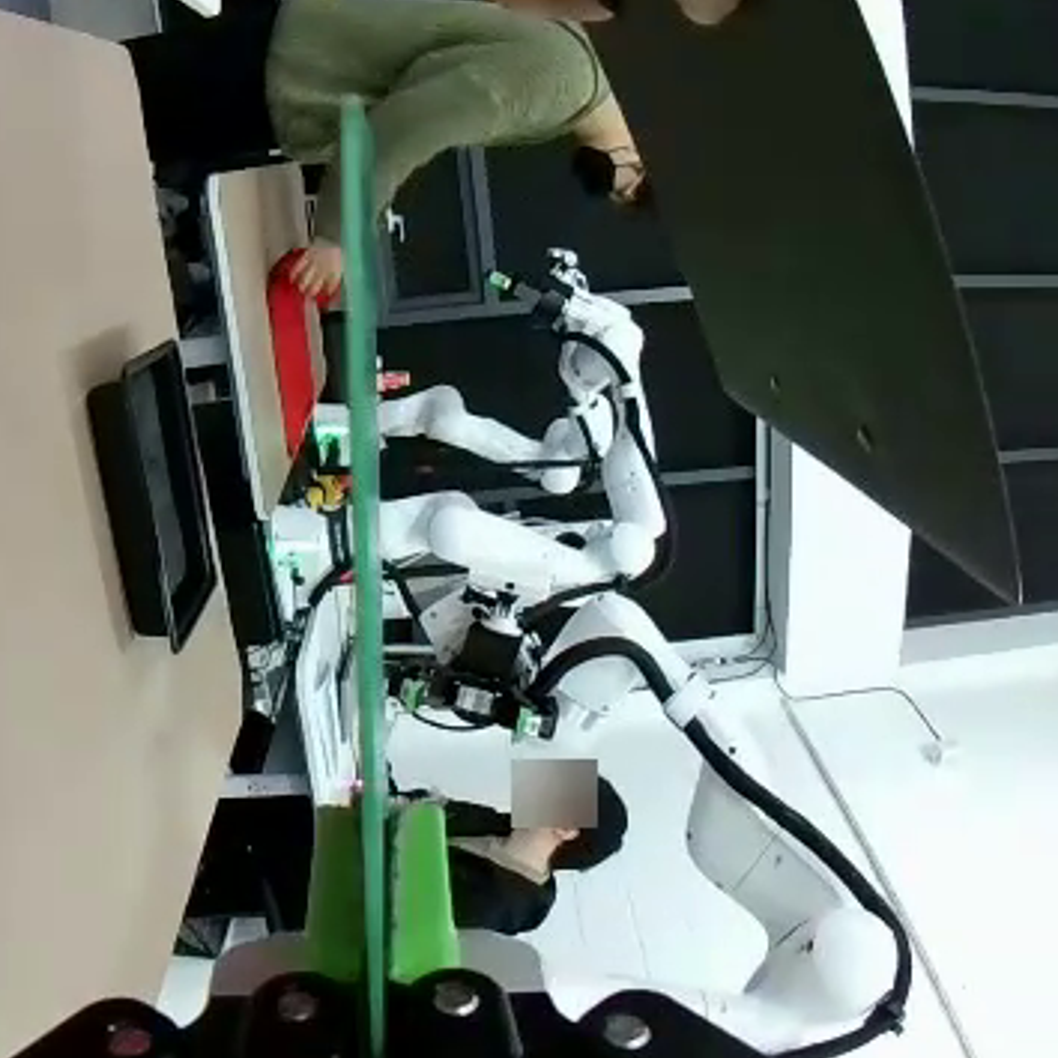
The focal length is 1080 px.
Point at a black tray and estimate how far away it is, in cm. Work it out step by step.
Pixel: (138, 410)
Endpoints: (131, 364), (181, 647)
Size in the image = √((181 - 131)² + (647 - 364)²) = 287 px
Actual size ≈ 18.8 cm
Distance from the camera = focal length × actual size / size in the image = 1080 × 18.8 / 287 = 70.7 cm
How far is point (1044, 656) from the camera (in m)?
4.811
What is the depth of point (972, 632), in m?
4.991
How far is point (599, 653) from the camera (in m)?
1.005
